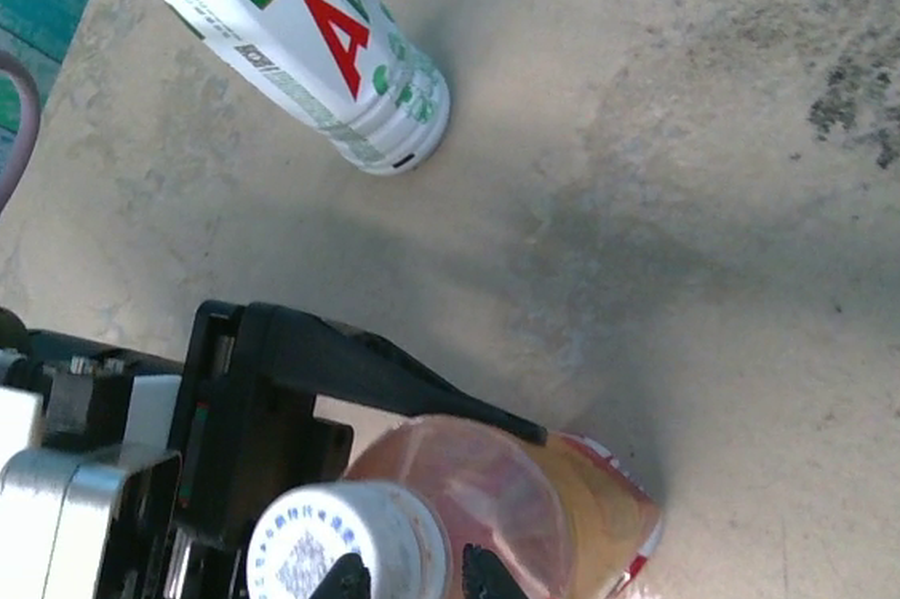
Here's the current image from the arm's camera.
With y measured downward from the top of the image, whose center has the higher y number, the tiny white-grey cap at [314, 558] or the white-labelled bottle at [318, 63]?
the tiny white-grey cap

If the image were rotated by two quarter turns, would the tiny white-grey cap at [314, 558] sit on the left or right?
right

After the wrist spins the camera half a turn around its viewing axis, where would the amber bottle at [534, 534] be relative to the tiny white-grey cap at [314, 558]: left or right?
left

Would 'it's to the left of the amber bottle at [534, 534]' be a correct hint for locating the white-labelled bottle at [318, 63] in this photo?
yes

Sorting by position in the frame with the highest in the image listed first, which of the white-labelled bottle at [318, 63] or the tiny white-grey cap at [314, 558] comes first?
the white-labelled bottle

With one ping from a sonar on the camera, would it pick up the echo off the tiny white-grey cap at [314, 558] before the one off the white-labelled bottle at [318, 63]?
yes

